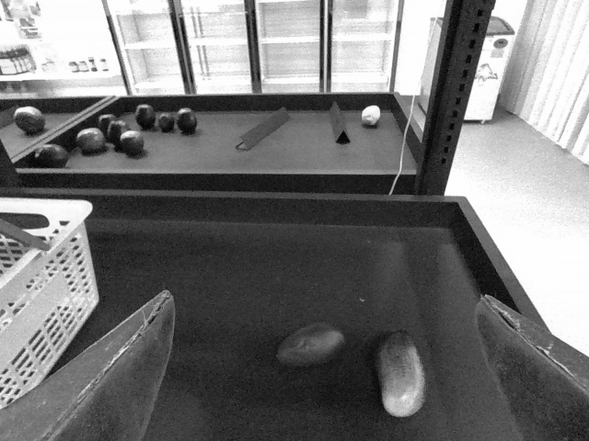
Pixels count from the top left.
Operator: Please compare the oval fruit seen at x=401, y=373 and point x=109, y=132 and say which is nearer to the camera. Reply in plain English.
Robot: Comparing the oval fruit seen at x=401, y=373 and point x=109, y=132, the smaller distance from the camera belongs to the oval fruit seen at x=401, y=373.
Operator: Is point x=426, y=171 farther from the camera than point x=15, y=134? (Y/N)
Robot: N
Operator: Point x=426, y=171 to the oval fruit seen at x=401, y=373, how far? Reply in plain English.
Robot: The 3D distance between point x=426, y=171 and the oval fruit seen at x=401, y=373 comes to 19.0 in.
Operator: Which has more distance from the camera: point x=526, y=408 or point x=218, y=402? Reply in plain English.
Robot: Of point x=218, y=402 and point x=526, y=408, the one sitting further away is point x=218, y=402.
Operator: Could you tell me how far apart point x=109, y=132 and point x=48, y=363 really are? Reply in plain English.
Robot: The straight-line distance between point x=109, y=132 and point x=48, y=363 is 37.0 in.
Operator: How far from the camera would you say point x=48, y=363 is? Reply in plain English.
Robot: By my estimate, point x=48, y=363 is 20.3 in from the camera.
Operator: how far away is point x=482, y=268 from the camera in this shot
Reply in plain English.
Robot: Point x=482, y=268 is at a depth of 25.7 in.
